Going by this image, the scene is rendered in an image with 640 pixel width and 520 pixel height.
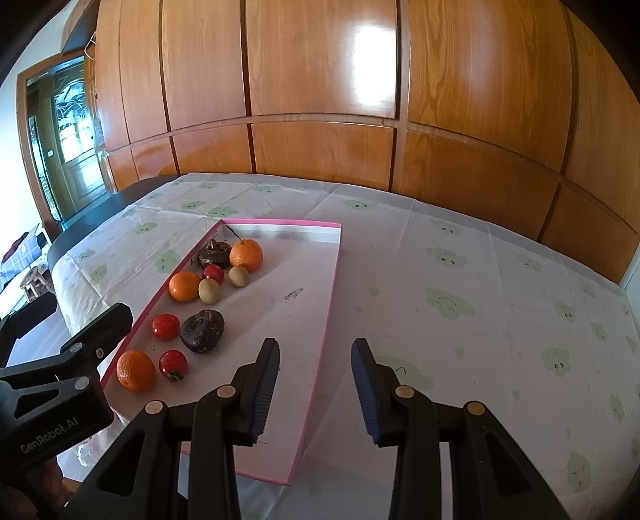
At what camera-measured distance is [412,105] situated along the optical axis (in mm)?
362

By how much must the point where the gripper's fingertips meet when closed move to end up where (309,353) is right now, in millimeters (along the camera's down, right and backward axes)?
(28, -6, -80)

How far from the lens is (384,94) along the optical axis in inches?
14.60

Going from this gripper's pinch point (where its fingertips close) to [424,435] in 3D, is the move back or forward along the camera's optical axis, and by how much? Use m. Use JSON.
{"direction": "back", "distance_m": 0.073}

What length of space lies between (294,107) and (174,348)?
534 mm

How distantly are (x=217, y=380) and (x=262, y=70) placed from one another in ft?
2.068

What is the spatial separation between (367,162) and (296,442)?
0.517m

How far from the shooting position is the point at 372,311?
25.1cm

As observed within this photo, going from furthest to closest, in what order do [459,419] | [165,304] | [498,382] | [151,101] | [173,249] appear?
1. [151,101]
2. [173,249]
3. [165,304]
4. [498,382]
5. [459,419]

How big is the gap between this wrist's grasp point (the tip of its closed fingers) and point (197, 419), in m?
0.079

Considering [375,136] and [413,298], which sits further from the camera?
[375,136]

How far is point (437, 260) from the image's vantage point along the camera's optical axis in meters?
0.318

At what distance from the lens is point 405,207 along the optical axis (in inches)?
17.01

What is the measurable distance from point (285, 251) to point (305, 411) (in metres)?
0.207

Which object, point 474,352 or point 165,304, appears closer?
point 474,352

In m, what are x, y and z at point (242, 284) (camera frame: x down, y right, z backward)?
(0.005, -0.080, -0.265)

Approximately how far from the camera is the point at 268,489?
0.124 meters

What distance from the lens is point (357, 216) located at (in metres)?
0.402

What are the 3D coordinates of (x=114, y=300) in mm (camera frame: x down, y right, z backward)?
(29, -279, -259)

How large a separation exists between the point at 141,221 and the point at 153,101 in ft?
1.836

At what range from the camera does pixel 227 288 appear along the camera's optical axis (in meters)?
0.271

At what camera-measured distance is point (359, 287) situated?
0.910 feet

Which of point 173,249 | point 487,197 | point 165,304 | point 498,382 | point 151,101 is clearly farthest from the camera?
point 151,101

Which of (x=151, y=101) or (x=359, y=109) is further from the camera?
(x=151, y=101)

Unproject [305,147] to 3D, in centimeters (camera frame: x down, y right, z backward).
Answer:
(-31.0, -2.2, -52.1)

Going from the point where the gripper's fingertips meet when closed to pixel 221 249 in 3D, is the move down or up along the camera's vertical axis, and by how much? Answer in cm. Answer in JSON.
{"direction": "up", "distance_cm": 7.5}

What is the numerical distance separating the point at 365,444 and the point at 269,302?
16.6 centimetres
